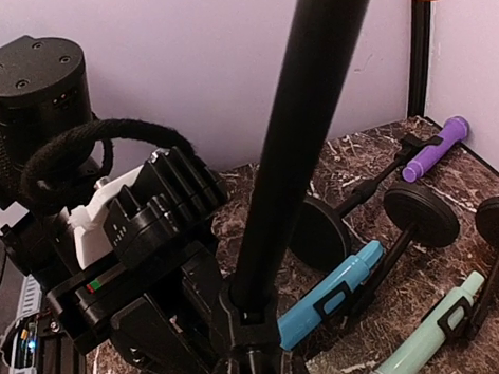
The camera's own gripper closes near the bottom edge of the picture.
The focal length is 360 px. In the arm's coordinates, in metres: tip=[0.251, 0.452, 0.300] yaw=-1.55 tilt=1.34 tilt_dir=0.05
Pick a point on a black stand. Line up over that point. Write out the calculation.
Black stand: pixel (321, 238)
Spot straight below the gripper: below the image
Gap right in the image: about 0.046 m
Gap up in the image: about 0.255 m
Image right, in the arm's axes = (cos(yaw), sin(yaw)) = (cos(-1.55), sin(-1.55)) = (0.021, -1.000)
Image up, in the arm's axes = (-sin(yaw), cos(yaw)) = (1.000, 0.021)
Move = gap right * image right + gap up * image up = 0.046 * (0.021, -1.000) + 0.255 * (1.000, 0.021) = (0.256, -0.041) m
New position = tip + move = (0.251, 0.452) + (0.256, -0.041) = (0.507, 0.411) m
Distance to move = sqrt(0.256^2 + (-0.041)^2) = 0.259 m
Already lined up (within 0.02 m)? 0.259 >= 0.02, so no
